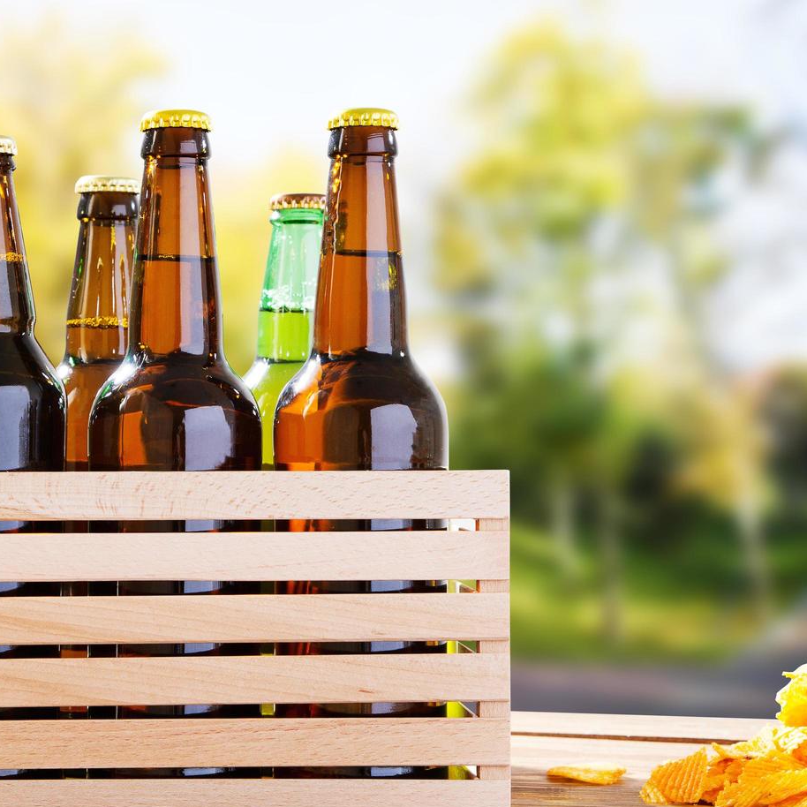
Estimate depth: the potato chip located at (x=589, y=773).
Estimated at 75.9 centimeters.
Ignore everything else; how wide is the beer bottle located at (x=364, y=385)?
It measures about 5.8 centimeters.
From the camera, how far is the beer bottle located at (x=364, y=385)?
About 71.6 centimeters.
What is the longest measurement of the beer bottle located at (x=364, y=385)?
close to 26.5 centimeters
